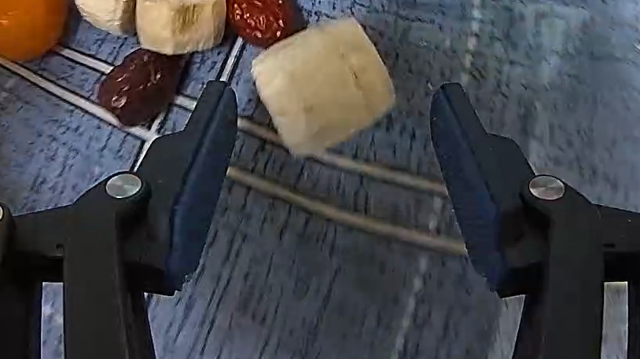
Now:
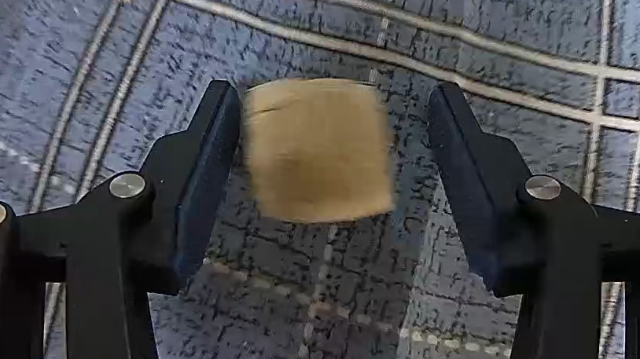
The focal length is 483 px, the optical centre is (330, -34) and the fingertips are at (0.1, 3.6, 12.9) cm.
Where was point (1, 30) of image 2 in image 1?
[20, 179]
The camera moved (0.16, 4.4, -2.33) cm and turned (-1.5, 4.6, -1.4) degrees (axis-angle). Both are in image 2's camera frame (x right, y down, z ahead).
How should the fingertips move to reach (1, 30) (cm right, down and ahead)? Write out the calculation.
Same point in image 1: (20, 179)
Lens distortion: too large to triangulate
Estimated depth: about 14.6 cm
Right of the camera: about -12.1 cm
Down from the camera: about 2.3 cm
From the fingertips = (right, down, depth) - fingertips = (-12.1, 2.3, 14.6) - (0.1, 3.6, 12.9) = (-12.2, -1.3, 1.7) cm
Would the fingertips close on that exact spot? no
